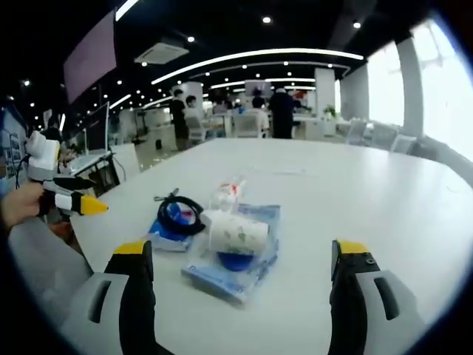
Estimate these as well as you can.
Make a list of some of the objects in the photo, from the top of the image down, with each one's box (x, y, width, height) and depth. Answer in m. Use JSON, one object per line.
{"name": "green potted plant", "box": [324, 105, 12, 14], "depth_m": 2.682}
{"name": "white chair", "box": [234, 114, 29, 24], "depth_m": 2.589}
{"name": "white chair", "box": [186, 117, 22, 26], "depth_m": 2.901}
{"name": "white chair", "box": [344, 118, 23, 27], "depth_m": 1.975}
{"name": "clear plastic bag", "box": [209, 175, 37, 37], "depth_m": 0.347}
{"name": "black coiled cable", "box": [157, 194, 48, 41], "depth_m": 0.285}
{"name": "blue plastic package", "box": [148, 203, 45, 49], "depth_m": 0.239}
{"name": "blue plastic package", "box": [182, 204, 98, 99], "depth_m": 0.196}
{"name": "white paper roll", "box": [203, 211, 66, 44], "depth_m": 0.208}

